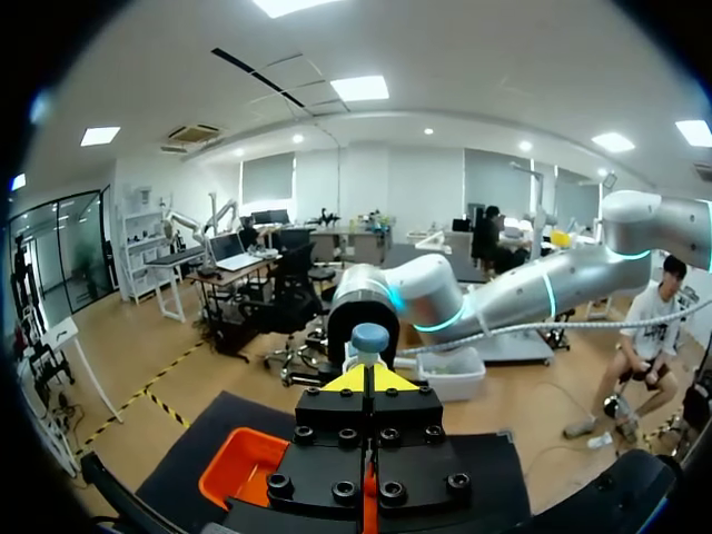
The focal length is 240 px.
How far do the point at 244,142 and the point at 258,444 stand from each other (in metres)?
4.56

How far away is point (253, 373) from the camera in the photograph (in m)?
1.57

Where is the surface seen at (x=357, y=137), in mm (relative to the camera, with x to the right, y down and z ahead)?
(-175, -2637, 3865)

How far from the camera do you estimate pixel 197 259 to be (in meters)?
3.83

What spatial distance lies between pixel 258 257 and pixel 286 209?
3541mm

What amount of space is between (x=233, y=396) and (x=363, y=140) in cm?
481.2

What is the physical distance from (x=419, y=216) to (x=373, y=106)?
246.0 cm

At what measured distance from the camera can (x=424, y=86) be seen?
1938mm

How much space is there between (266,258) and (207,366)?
42.97 inches

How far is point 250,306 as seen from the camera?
51.87 inches

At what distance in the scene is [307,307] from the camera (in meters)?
1.55

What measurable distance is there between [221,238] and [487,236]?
4.07 metres

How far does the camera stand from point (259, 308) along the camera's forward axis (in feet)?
4.46

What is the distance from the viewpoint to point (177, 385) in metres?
1.25

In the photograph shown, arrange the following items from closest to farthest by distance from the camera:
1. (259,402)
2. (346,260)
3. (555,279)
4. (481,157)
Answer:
(555,279)
(259,402)
(346,260)
(481,157)

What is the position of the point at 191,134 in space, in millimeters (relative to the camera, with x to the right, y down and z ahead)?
(-2687, -2214, 2352)

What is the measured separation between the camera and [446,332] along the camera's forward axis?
1.144 ft

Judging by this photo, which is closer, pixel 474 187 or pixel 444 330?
pixel 444 330

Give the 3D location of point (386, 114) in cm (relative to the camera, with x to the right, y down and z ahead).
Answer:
(27.3, -229.2, 271.4)

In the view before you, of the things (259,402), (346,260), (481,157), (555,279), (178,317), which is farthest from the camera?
(481,157)

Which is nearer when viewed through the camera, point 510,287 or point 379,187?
point 510,287

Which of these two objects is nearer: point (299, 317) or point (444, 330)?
point (444, 330)

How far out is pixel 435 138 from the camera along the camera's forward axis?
367.0 centimetres
